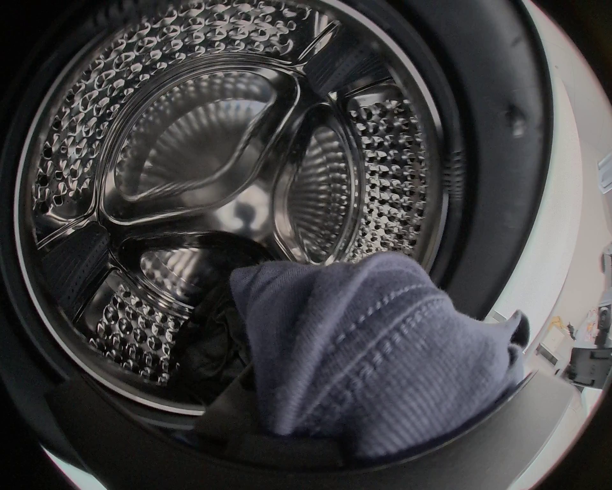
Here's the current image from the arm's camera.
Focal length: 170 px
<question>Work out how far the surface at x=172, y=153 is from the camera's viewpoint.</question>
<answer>0.176 meters</answer>
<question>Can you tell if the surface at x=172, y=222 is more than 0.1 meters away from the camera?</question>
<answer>yes</answer>
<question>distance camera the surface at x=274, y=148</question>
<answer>0.227 meters</answer>
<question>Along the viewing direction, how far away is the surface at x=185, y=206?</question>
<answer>0.204 meters</answer>
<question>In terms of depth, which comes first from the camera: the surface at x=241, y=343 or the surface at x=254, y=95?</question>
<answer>the surface at x=241, y=343</answer>
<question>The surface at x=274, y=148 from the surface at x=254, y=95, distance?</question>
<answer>0.095 meters</answer>
